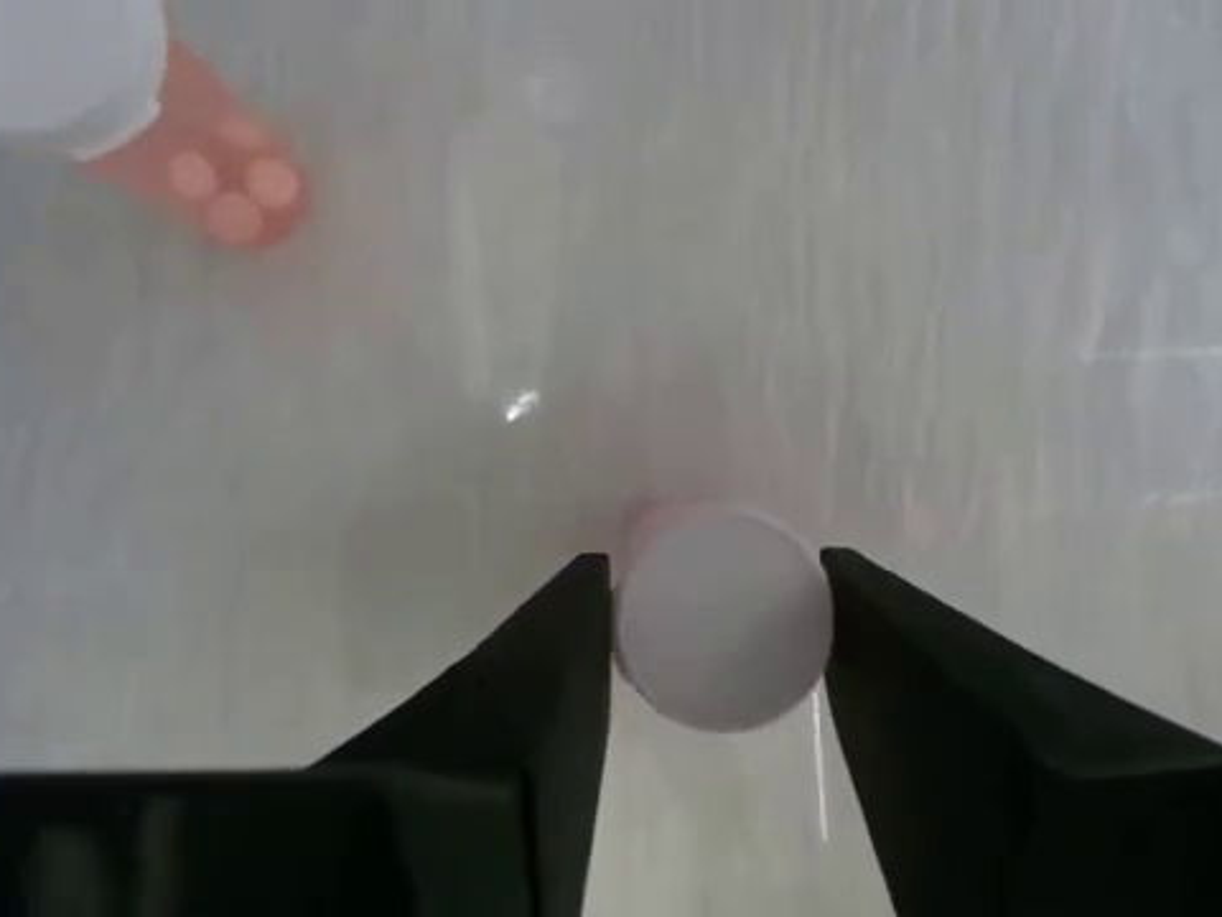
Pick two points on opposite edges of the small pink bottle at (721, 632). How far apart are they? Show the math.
Real span ≈ 2.6 cm
Opposite edges: (721, 503), (721, 732)
Apparent span = 732 − 503 = 229 px
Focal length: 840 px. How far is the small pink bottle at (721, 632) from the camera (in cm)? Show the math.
Distance = focal length × real span ÷ apparent span = 840 × 2.6 ÷ 229 = 9.5 cm
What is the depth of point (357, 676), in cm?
15.4
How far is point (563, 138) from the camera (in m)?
0.16
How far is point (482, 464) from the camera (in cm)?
15.5
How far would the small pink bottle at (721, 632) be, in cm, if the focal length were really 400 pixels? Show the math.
Distance = focal length × real span ÷ apparent span = 400 × 2.6 ÷ 229 = 4.5 cm
